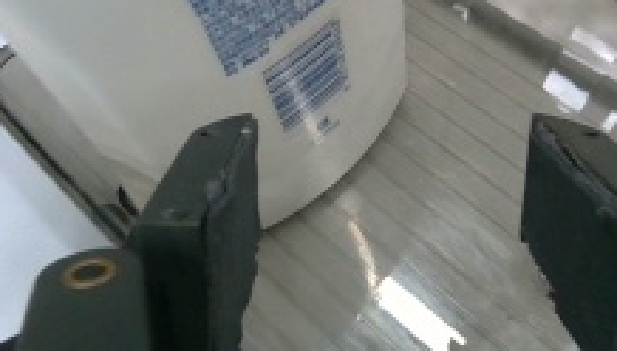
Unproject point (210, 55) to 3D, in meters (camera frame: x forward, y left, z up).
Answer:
(0.120, 0.019, 0.024)

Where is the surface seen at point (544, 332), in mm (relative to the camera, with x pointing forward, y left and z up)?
(180, -69, -46)

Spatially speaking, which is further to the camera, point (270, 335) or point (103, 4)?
point (270, 335)

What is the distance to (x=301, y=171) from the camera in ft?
0.580

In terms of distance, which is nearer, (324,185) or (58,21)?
(58,21)

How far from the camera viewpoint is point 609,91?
207mm

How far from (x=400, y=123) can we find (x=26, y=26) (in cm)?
13.7

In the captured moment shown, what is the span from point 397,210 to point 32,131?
0.111 meters

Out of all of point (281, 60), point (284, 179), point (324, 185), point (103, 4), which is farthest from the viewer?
point (324, 185)

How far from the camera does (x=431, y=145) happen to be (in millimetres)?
209

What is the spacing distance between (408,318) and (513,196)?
52mm

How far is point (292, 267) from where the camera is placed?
7.80 inches

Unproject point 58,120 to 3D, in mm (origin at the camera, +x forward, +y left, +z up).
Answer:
(145, 58, 13)

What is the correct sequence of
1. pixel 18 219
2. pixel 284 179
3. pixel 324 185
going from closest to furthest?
1. pixel 284 179
2. pixel 324 185
3. pixel 18 219

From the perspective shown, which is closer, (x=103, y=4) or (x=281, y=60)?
(x=103, y=4)

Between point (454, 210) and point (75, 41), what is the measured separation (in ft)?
0.433

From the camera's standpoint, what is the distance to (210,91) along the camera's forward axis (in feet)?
0.422

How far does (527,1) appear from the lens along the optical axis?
215 millimetres

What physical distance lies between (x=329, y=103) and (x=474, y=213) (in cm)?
6.8

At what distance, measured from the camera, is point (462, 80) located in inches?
8.59

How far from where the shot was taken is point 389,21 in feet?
0.519

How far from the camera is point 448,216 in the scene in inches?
7.80

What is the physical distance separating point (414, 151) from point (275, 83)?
3.27 inches
